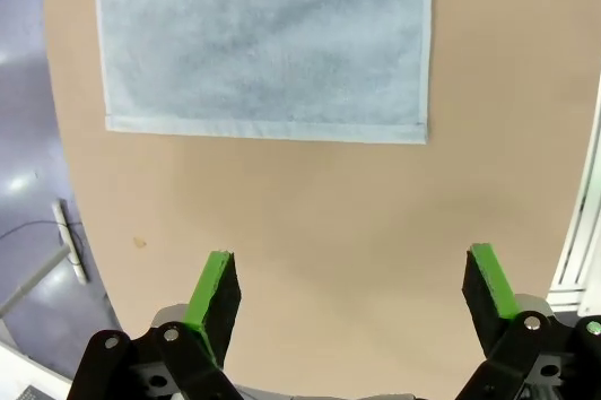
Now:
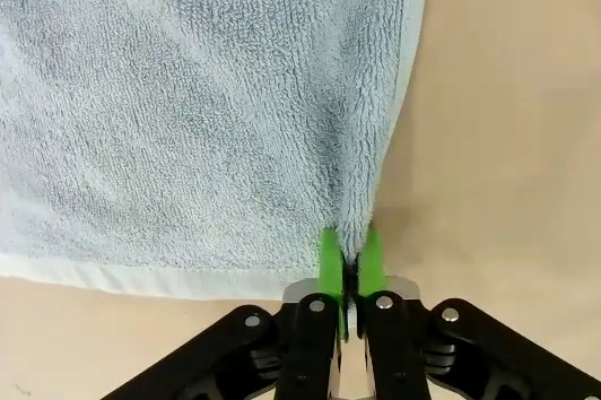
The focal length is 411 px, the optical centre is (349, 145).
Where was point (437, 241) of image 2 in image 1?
[421, 116]
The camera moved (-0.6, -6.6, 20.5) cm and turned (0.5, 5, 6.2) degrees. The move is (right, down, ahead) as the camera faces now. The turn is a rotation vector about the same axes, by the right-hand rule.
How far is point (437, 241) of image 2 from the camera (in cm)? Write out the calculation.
Match in image 1: (421, 116)
Lens distortion: small
Without the rotation = (421, 116) rotated by (-0.5, -5, -6.2) degrees = (381, 114)
Parallax in y = 114 - 241 = -127 px
Pixels from centre = 114 - 145 = -31 px
Depth = (focal length × move down - pixels from centre × move ahead) / parallax = (411 × (-6.6) - (-31) × 20.5) / (-127) = (-2712.6 - (-635.5)) / (-127) = -2077.1 / (-127) = 16.4 cm
